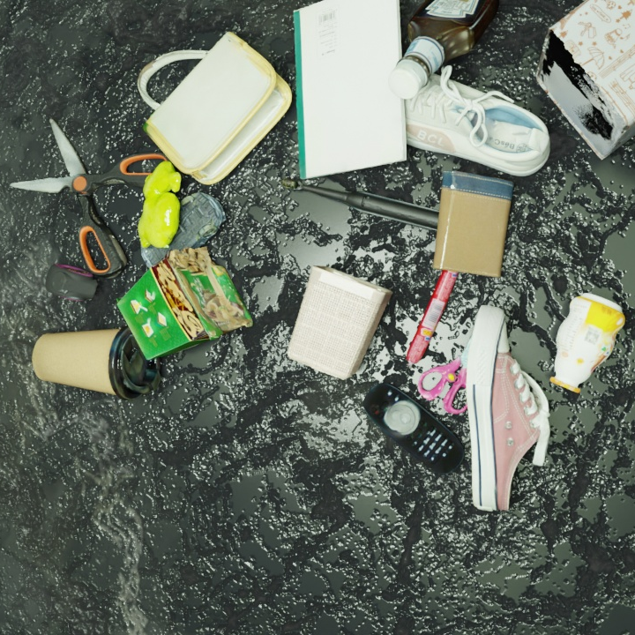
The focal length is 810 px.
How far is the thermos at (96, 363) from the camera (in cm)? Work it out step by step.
Opposite edges: (34, 373), (159, 364)
True span across the view ~ 15.4 cm
Apparent span = sqrt((159 - 34)**2 + (373 - 364)**2) = 125 px
Depth = focal length * true span / apparent span = 810 * 15.4 / 125 = 99.8 cm
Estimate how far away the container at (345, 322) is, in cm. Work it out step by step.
Opposite edges: (351, 275), (316, 371)
True span across the view ~ 12.0 cm
Apparent span = sqrt((351 - 316)**2 + (371 - 275)**2) = 102 px
Depth = focal length * true span / apparent span = 810 * 12.0 / 102 = 95.3 cm
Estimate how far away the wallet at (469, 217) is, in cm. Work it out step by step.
Opposite edges: (479, 175), (464, 272)
True span across the view ~ 11.4 cm
Apparent span = sqrt((479 - 464)**2 + (272 - 175)**2) = 98 px
Depth = focal length * true span / apparent span = 810 * 11.4 / 98 = 94.2 cm
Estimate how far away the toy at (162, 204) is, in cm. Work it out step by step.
Opposite edges: (163, 160), (156, 247)
True span across the view ~ 10.5 cm
Apparent span = sqrt((163 - 156)**2 + (247 - 160)**2) = 87 px
Depth = focal length * true span / apparent span = 810 * 10.5 / 87 = 97.8 cm
